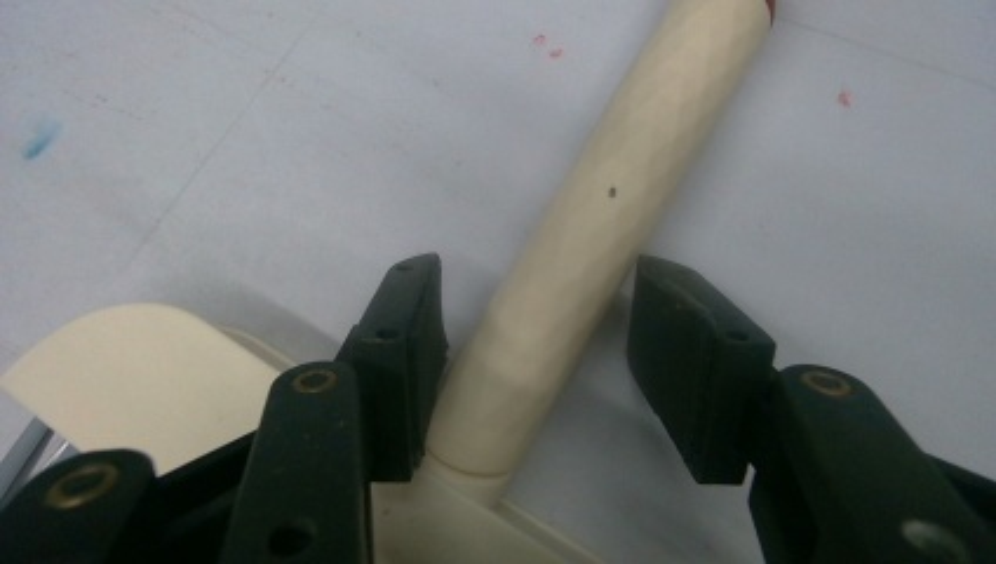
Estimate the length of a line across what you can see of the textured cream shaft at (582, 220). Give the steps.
True size ≈ 2.0 cm
Endpoints: (553, 203), (636, 252)
Size in the image = √((636 - 553)² + (252 - 203)²) = 96 px
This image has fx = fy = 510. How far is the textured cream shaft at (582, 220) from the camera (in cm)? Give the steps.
Depth = focal length × true size / size in the image = 510 × 2.0 / 96 = 10.6 cm
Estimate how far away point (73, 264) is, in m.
0.124
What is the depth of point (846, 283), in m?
0.109
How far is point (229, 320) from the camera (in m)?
0.117
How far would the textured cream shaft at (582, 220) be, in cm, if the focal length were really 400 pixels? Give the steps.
Depth = focal length × true size / size in the image = 400 × 2.0 / 96 = 8.3 cm
